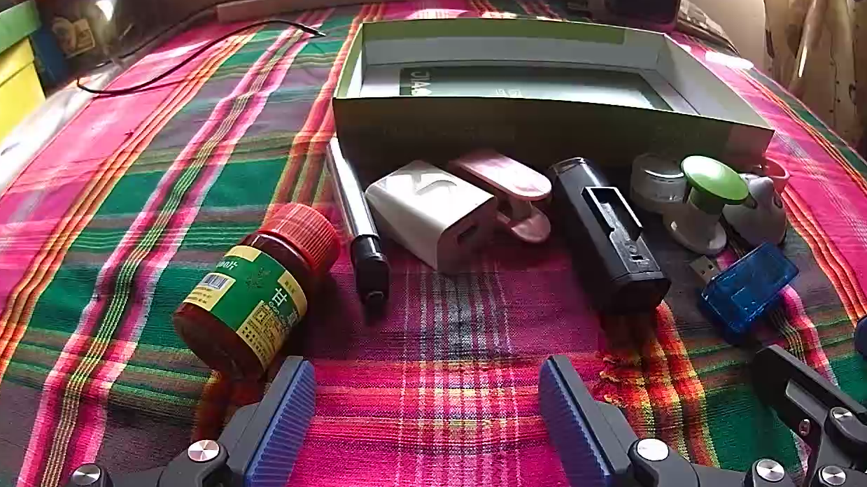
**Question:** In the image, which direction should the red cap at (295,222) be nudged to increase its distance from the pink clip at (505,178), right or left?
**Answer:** left

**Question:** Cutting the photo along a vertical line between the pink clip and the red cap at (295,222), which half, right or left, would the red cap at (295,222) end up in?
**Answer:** left

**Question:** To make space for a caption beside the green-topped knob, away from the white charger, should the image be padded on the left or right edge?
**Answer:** right

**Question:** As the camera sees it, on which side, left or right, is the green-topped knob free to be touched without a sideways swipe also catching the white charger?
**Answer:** right

